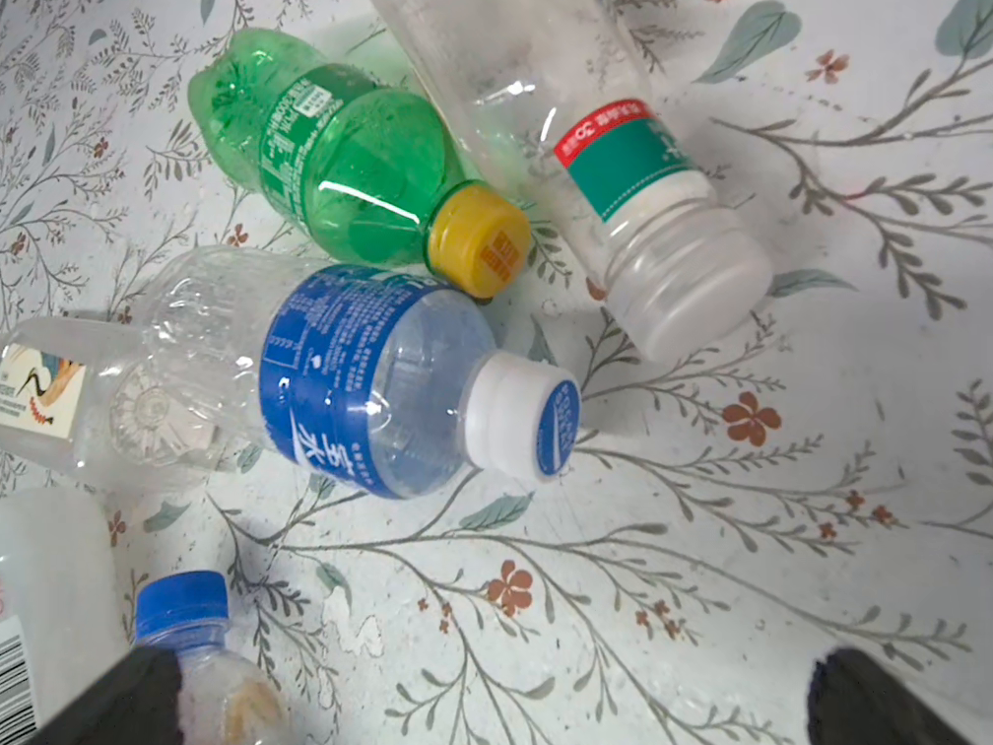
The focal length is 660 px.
Is it wrong to say the blue cap seen at (182,599) isn't to the left of the red label seen at (622,110)?

Yes

Which way would a fan aimed from the red label seen at (622,110) at the blue cap seen at (182,599) push the air, left or right as seen by the camera?

Left

If a loop walks image rows from top to bottom, which of the white cap seen at (523,397) or the blue cap seen at (182,599) does it hit last?

The blue cap

If motion from the green bottle seen at (320,139)'s position to the white cap seen at (523,397)'s position continued one more equal step, would it end up to the left or right of the white cap seen at (523,397)?

Right

If I put my fingers on the left side of the white cap seen at (523,397), from the camera's view, are they between the white cap seen at (523,397) and the green bottle seen at (320,139)?

Yes

If objects were handed over in order from the top of the image to the bottom, which of the white cap seen at (523,397) or the red label seen at (622,110) would be handed over last?

The white cap

